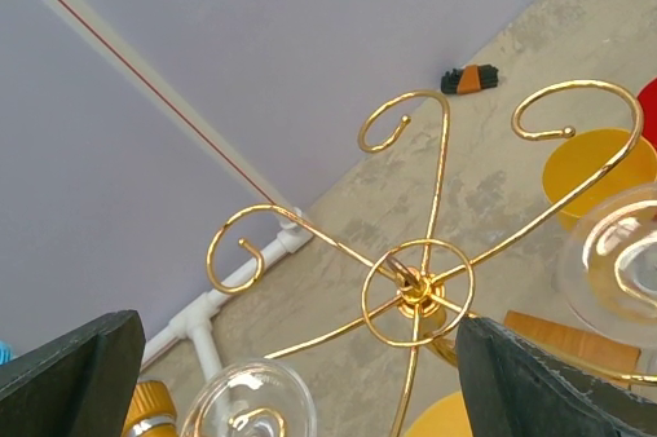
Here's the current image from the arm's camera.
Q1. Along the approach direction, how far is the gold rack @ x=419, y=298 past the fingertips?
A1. Approximately 6.5 cm

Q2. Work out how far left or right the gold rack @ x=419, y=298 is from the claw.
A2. 5.1 cm right

